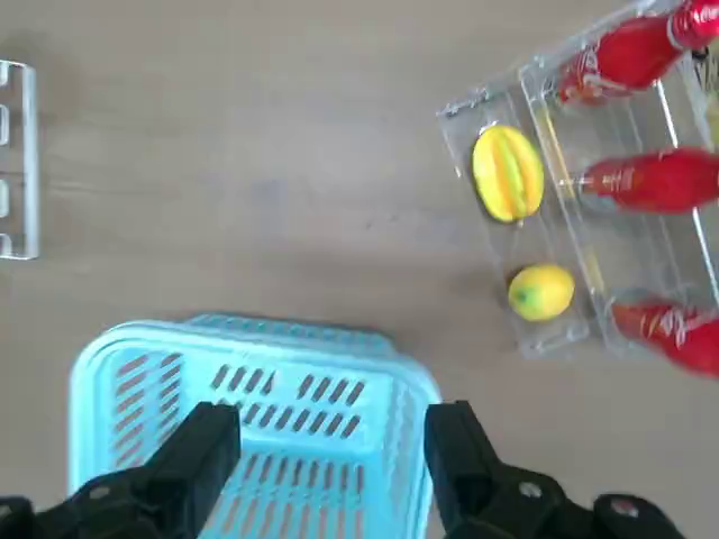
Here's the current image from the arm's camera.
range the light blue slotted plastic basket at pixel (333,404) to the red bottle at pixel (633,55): 47.2 centimetres
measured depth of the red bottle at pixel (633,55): 29.6 centimetres
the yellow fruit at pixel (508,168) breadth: 7.4 centimetres
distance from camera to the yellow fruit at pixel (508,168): 44.9 centimetres
